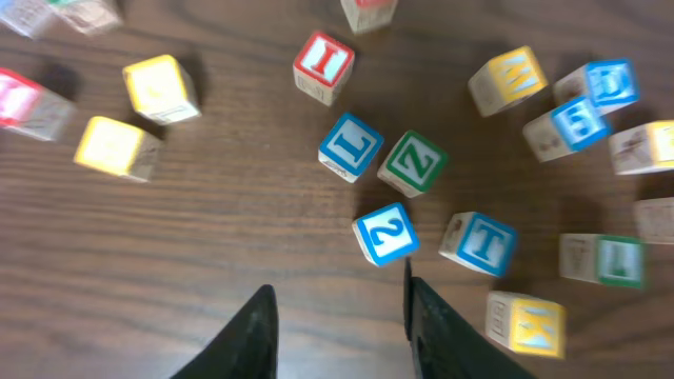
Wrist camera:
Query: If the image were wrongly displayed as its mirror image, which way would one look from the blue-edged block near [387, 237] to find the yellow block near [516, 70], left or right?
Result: left
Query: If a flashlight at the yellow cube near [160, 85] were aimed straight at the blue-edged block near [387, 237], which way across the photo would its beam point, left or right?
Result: right
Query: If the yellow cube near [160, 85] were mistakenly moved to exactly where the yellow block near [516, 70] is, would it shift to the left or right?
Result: right
